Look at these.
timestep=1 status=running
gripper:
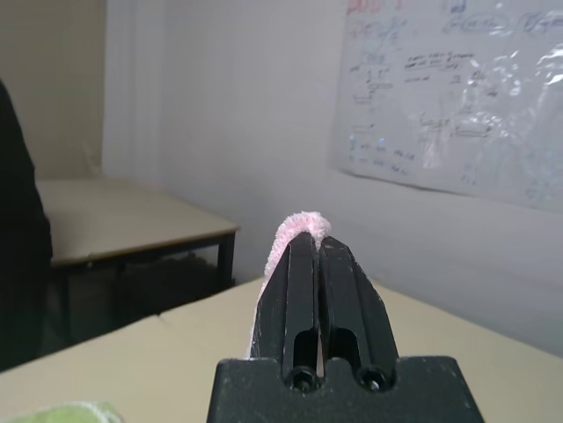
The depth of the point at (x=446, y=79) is 115 cm.
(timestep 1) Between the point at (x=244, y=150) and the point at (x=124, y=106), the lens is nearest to the point at (x=244, y=150).
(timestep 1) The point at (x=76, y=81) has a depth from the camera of 204 cm.
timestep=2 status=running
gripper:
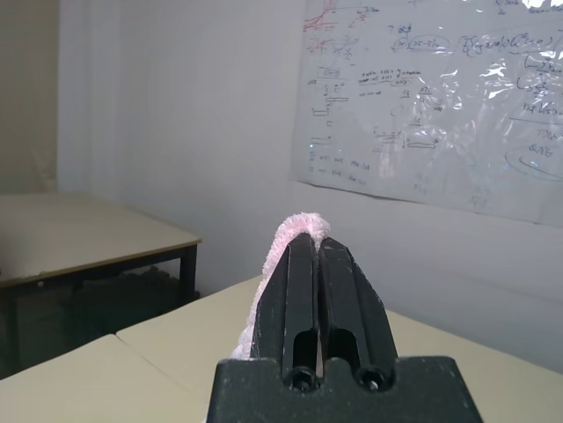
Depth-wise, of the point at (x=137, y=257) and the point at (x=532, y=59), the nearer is the point at (x=532, y=59).
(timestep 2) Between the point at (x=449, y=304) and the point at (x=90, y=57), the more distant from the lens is the point at (x=90, y=57).
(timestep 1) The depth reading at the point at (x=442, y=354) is 74 cm.
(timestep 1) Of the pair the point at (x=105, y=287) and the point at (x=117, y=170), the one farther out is the point at (x=117, y=170).
